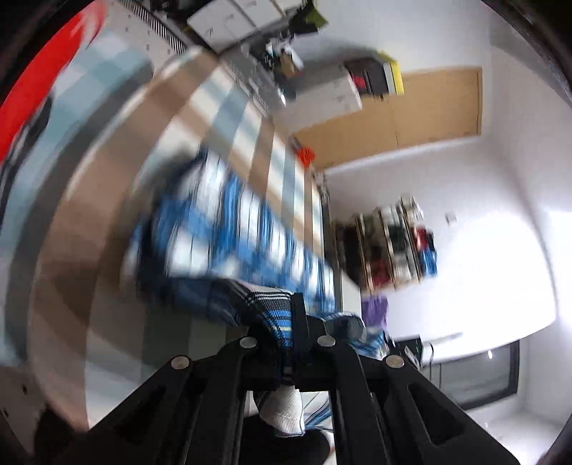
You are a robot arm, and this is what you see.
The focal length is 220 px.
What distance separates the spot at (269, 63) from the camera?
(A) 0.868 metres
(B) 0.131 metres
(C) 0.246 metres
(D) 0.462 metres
A
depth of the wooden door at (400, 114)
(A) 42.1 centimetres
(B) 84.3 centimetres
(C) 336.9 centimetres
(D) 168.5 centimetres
D
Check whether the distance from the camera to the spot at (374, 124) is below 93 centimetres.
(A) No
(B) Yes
A
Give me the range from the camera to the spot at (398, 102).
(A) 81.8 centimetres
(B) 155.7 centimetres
B
